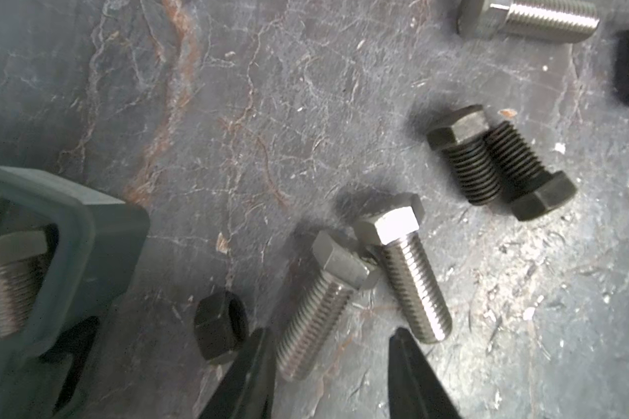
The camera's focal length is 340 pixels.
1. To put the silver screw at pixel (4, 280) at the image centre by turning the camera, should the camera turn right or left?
Left.
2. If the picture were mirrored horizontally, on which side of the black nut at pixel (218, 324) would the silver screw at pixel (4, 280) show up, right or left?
Right.
